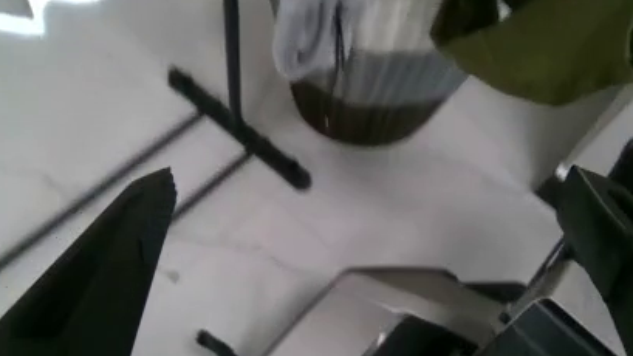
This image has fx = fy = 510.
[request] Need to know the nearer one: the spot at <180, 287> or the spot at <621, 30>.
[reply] It's the spot at <621, 30>.
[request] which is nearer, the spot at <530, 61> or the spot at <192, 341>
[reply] The spot at <530, 61>, it seems.
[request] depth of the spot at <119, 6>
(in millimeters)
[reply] Around 1259 mm.
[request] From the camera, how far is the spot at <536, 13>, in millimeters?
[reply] 434 mm, roughly.
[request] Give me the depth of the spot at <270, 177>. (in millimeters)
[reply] Roughly 1049 mm.
